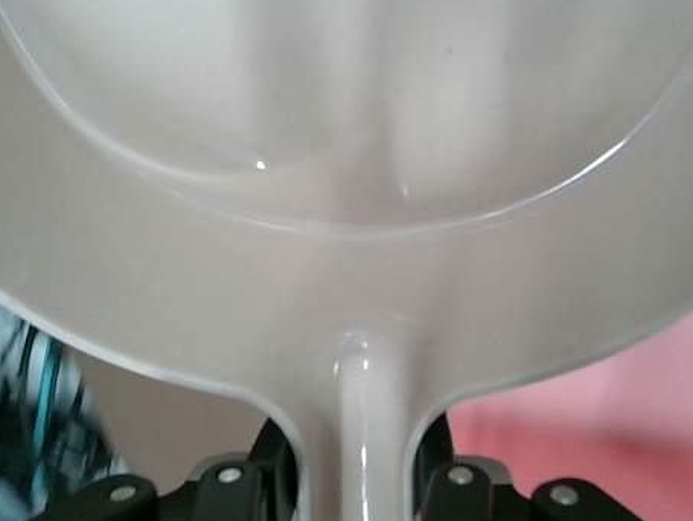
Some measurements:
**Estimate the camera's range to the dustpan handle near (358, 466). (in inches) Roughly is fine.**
Somewhere near 5 inches.

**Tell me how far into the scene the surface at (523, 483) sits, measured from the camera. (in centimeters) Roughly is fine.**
Estimated at 42 centimeters.

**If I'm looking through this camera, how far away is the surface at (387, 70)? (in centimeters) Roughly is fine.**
I'd estimate 16 centimeters.

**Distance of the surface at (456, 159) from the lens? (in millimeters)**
That's 166 millimeters.

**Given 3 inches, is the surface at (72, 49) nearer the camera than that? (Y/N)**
N

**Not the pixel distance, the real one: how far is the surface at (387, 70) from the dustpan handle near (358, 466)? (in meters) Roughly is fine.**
About 0.10 meters.

